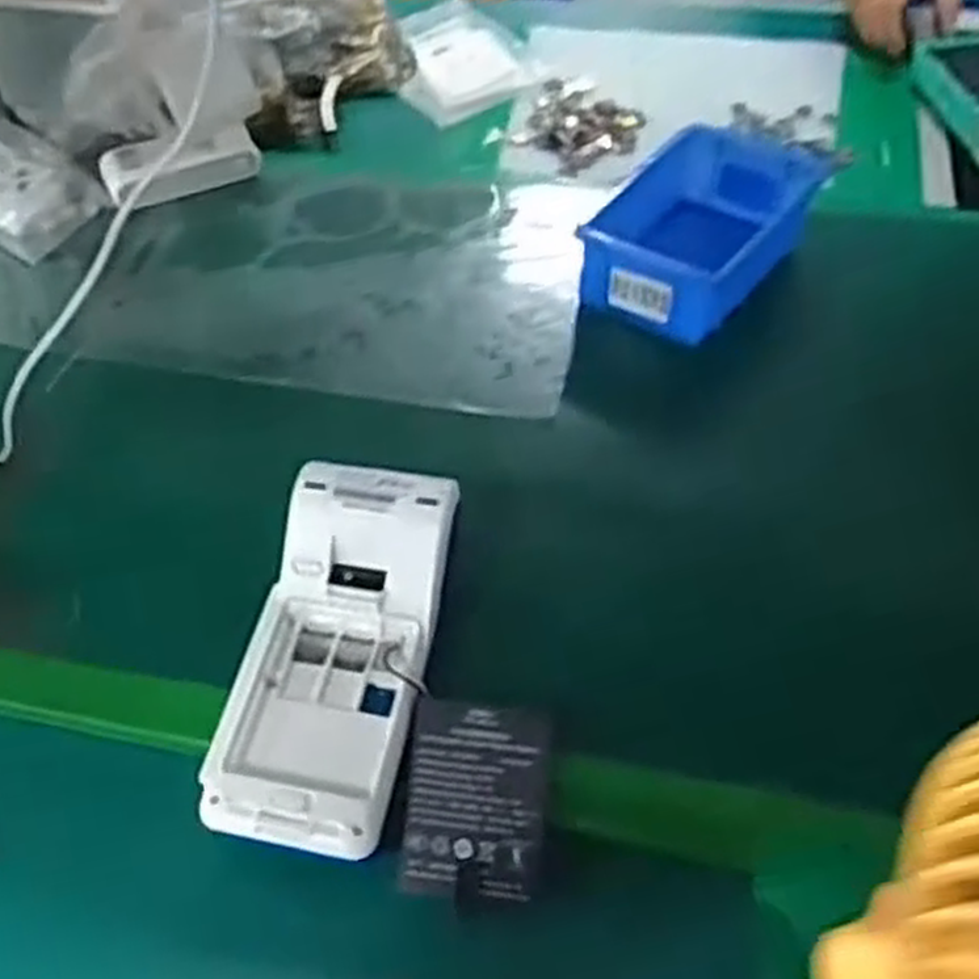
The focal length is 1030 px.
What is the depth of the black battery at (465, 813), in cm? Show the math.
Edge pixels: (471, 703), (471, 902)
Actual size ≈ 8.5 cm
Apparent size = 902 - 703 = 199 px
Distance from the camera = focal length * actual size / apparent size = 1030 * 8.5 / 199 = 44.0 cm
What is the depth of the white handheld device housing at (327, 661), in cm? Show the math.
Edge pixels: (381, 469), (278, 847)
Actual size ≈ 17.8 cm
Apparent size = sqrt((381 - 278)^2 + (847 - 469)^2) = 392 px
Distance from the camera = focal length * actual size / apparent size = 1030 * 17.8 / 392 = 46.8 cm
